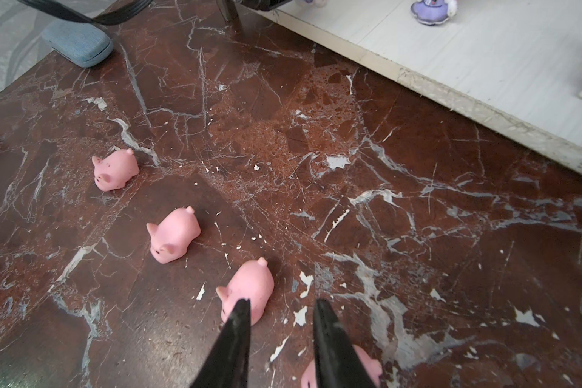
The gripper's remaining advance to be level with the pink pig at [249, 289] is 0.063 metres.
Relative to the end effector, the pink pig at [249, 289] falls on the left.
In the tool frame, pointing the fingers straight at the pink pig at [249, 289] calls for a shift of 0.018 metres left and 0.067 metres down.
